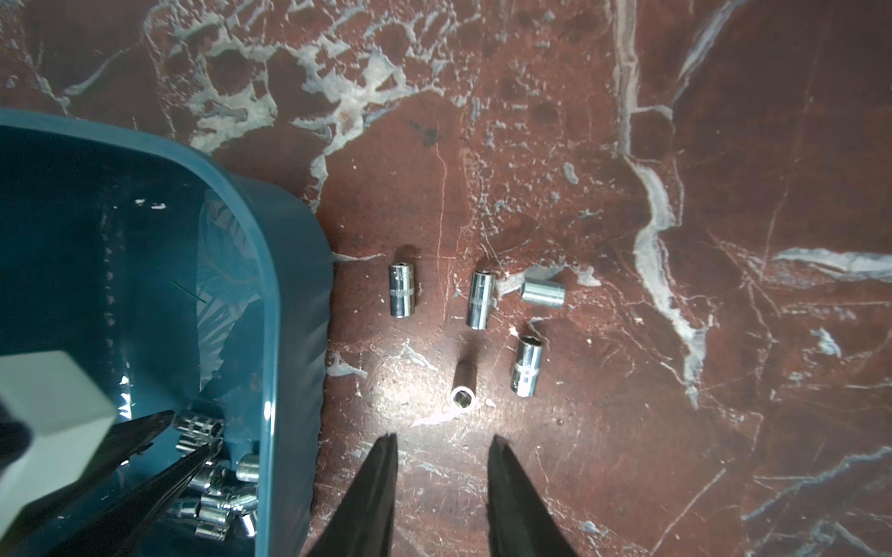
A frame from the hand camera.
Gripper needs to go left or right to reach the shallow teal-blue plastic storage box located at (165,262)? left
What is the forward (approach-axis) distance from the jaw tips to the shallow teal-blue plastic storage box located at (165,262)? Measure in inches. 4.1 inches
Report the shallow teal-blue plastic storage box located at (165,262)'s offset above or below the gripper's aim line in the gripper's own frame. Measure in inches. 0.5 inches up
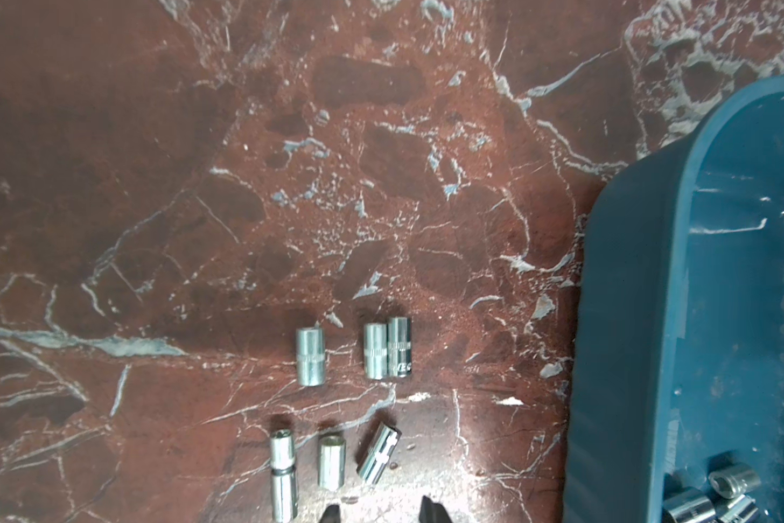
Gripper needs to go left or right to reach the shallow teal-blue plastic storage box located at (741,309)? right
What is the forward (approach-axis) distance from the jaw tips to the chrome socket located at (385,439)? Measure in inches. 2.5 inches
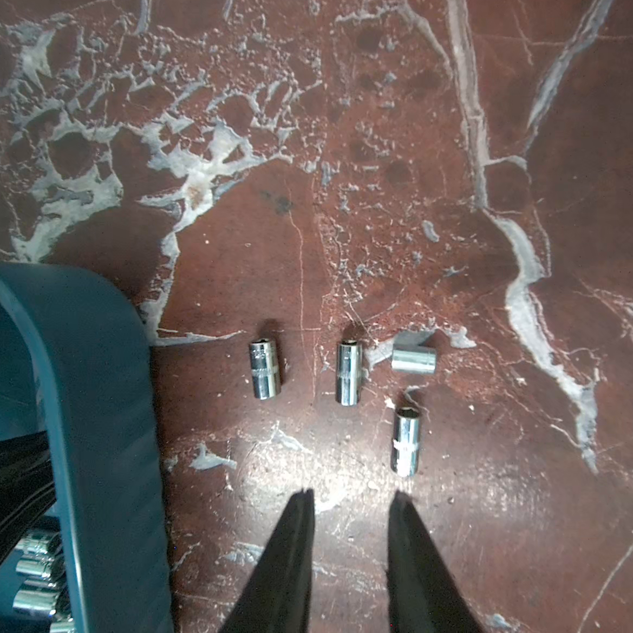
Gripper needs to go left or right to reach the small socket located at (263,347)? left
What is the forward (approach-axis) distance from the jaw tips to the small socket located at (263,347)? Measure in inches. 3.1 inches
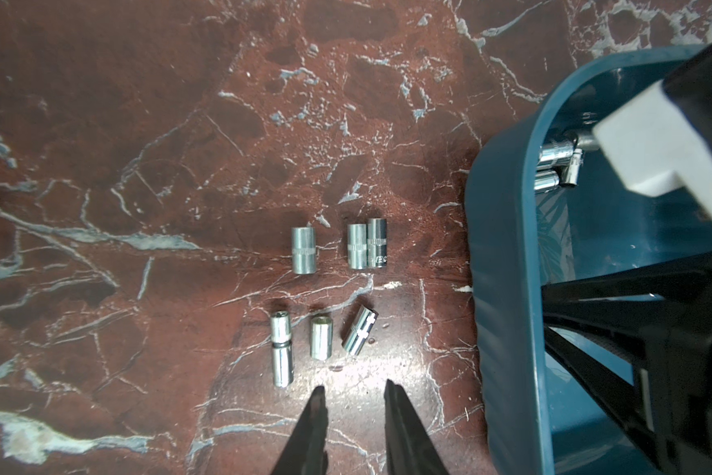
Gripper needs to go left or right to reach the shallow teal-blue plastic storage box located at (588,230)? right
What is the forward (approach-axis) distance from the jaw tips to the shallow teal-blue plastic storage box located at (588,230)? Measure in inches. 4.3 inches
